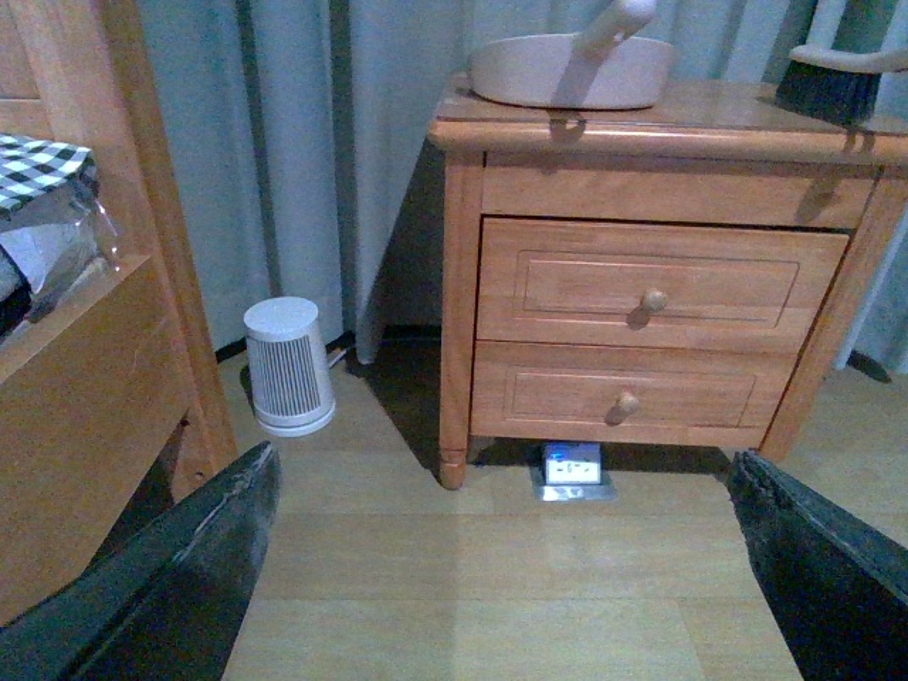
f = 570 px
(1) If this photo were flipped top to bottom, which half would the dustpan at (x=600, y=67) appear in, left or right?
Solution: right
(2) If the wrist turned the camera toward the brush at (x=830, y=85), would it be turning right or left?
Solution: right
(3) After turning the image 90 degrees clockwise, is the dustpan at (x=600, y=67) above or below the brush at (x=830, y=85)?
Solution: above
